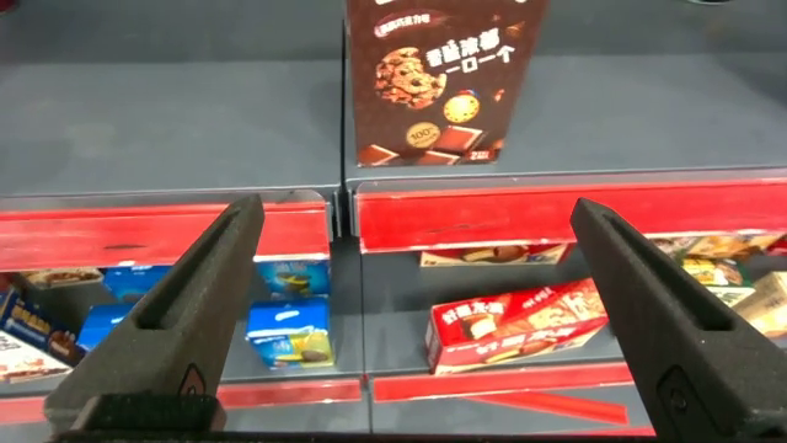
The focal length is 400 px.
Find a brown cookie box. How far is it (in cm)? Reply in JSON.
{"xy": [440, 51], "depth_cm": 19.3}
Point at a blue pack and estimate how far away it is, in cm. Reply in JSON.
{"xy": [288, 321], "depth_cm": 49.3}
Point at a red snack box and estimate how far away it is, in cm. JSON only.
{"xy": [493, 330], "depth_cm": 50.7}
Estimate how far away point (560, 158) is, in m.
0.262
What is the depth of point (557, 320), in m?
0.513
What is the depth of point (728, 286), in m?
0.490
